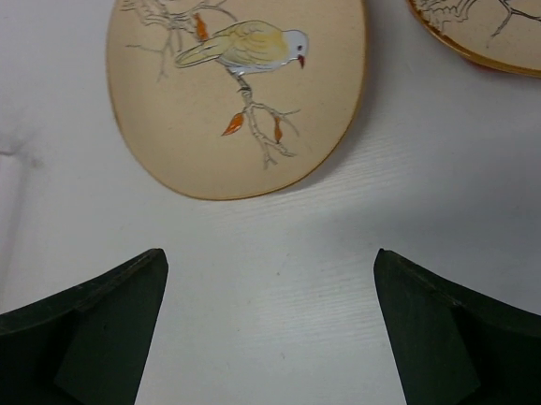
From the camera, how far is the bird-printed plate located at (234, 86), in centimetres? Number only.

26.2

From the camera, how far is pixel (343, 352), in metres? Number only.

0.277

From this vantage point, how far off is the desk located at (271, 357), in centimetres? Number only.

29.7

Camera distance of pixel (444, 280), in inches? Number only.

4.2

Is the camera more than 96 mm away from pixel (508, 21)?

Yes.

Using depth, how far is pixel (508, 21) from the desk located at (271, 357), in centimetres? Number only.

27.8

